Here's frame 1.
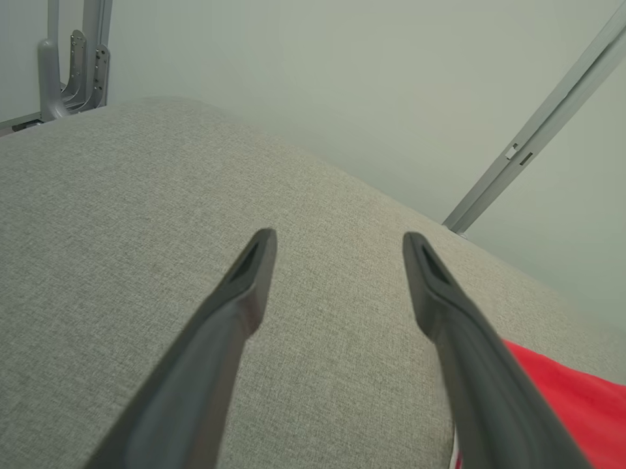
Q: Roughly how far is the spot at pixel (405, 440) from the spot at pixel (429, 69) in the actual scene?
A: 0.593 metres
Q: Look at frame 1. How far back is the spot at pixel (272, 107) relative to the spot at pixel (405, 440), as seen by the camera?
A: 0.479 metres
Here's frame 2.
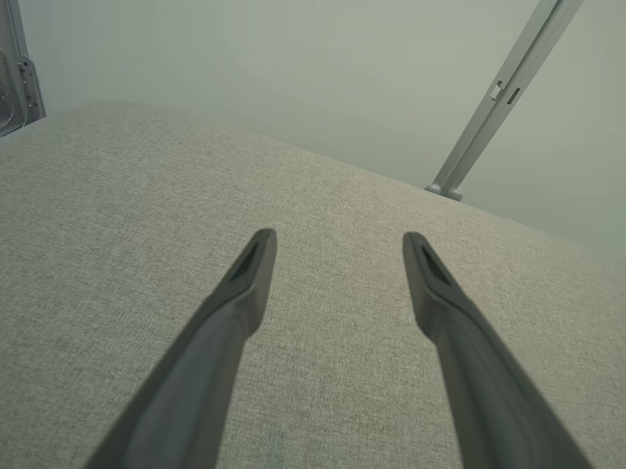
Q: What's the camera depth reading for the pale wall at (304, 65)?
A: 0.571 metres
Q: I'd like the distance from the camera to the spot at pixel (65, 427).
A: 0.156 metres
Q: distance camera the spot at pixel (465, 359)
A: 0.070 metres
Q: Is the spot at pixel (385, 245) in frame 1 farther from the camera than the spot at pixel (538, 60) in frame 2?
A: no
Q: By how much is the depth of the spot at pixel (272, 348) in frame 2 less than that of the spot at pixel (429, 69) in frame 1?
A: 0.361 metres
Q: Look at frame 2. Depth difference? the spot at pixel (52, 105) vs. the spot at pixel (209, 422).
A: 0.634 metres
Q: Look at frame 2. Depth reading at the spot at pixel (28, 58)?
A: 0.633 metres
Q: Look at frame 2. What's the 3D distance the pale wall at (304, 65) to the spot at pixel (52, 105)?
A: 0.574 metres
